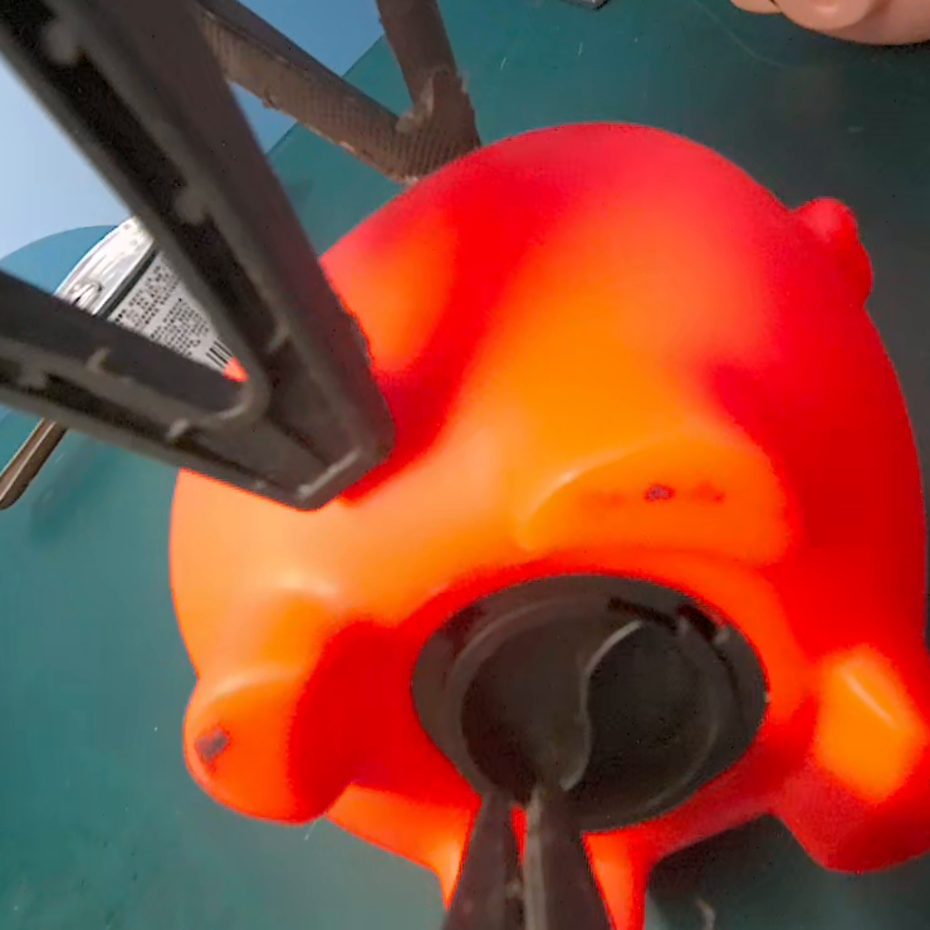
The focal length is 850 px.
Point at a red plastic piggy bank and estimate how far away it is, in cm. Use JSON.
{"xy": [607, 597], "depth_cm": 8.8}
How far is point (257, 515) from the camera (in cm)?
10.1
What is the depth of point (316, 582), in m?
0.09
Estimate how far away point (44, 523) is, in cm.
39.8
